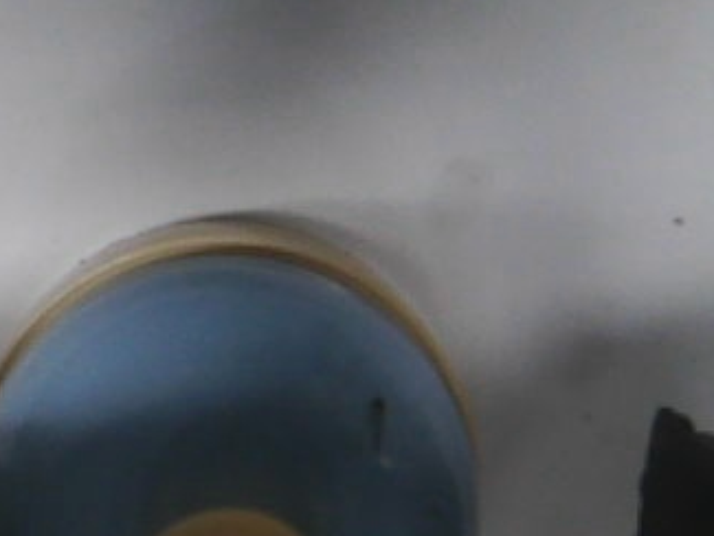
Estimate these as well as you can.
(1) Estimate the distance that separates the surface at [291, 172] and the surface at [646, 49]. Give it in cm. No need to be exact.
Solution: 5 cm
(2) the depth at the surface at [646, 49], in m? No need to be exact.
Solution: 0.15 m
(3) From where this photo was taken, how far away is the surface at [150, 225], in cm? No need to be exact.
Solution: 14 cm
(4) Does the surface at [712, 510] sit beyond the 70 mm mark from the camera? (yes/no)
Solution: yes
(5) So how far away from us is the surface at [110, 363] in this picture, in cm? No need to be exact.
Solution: 11 cm
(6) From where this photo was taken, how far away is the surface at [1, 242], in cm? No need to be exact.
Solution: 14 cm
